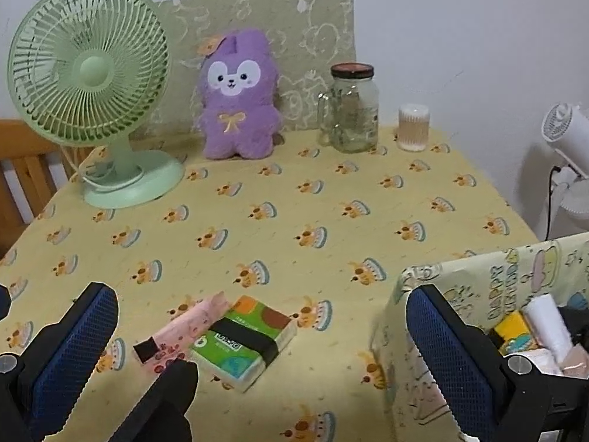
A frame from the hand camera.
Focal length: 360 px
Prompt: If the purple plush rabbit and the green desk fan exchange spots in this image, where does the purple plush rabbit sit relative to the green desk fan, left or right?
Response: Left

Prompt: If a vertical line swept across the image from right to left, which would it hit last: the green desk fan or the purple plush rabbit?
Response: The green desk fan

